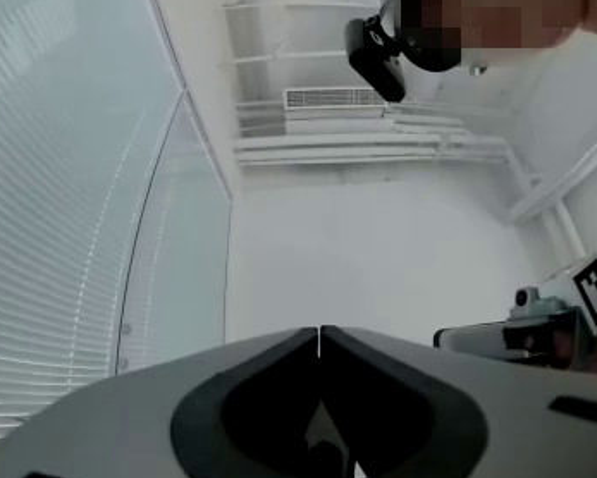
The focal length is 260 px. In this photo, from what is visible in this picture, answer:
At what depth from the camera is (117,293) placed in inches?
29.88

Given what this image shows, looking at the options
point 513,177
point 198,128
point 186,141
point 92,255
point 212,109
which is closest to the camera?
point 92,255

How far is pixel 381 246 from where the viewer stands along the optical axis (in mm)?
2239

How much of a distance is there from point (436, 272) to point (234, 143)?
2125 mm

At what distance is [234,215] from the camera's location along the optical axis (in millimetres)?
2199

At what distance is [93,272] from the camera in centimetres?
66.0

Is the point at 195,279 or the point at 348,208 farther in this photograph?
the point at 348,208

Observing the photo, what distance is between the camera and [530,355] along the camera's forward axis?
0.550 ft

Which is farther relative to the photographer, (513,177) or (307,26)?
(513,177)

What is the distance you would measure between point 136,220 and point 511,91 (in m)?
3.555

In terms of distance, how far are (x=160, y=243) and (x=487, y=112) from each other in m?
3.206

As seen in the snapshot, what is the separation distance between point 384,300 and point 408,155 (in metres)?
1.386

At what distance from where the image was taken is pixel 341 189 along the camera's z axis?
252.4cm

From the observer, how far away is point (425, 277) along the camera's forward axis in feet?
6.876

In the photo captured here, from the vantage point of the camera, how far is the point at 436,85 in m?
2.089

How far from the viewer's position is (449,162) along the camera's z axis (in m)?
2.677

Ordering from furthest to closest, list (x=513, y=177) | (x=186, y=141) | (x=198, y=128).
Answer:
(x=513, y=177), (x=198, y=128), (x=186, y=141)

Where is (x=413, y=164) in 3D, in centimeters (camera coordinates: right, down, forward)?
(131.2, -84.2, 268.0)

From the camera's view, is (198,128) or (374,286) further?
(374,286)

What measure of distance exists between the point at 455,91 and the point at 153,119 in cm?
279.0

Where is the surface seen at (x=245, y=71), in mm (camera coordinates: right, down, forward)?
(-552, -1630, 2209)

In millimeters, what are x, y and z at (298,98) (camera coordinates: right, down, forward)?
(-14, -1132, 1904)

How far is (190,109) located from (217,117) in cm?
48.0
